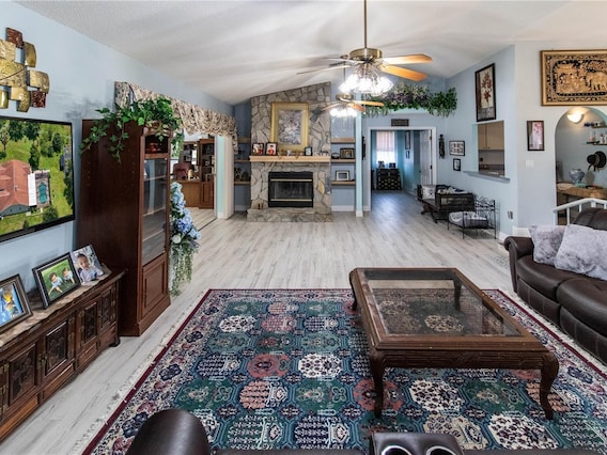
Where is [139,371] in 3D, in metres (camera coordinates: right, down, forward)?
(-1.09, 0.95, 2.56)

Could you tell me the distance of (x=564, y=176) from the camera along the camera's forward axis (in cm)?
776

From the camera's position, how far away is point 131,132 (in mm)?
2954

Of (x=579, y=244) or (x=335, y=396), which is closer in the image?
(x=335, y=396)

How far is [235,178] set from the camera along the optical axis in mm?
9807

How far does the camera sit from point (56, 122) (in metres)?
2.78

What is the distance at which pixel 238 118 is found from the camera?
9.72 m

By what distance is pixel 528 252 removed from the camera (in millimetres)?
3626

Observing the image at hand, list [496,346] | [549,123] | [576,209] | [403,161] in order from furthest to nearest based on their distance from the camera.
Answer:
[403,161], [576,209], [549,123], [496,346]

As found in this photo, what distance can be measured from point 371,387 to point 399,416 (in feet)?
0.96

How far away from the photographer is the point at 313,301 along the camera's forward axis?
3.75m

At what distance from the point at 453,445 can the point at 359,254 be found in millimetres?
4590

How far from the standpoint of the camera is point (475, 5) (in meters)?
4.54

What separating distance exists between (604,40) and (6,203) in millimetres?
7467

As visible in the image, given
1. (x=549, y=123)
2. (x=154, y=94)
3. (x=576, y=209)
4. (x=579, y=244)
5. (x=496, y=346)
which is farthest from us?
(x=576, y=209)

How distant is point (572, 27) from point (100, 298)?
6402 millimetres

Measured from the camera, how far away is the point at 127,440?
6.26ft

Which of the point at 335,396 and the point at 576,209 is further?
the point at 576,209

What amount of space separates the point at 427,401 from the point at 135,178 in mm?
2557

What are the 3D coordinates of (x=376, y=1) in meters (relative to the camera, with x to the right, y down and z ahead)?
(0.83, -2.54, 4.29)

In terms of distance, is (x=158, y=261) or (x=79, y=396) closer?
(x=79, y=396)

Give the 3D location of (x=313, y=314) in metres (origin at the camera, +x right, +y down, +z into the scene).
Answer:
(0.09, 0.78, 3.45)

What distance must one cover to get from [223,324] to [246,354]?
58 cm
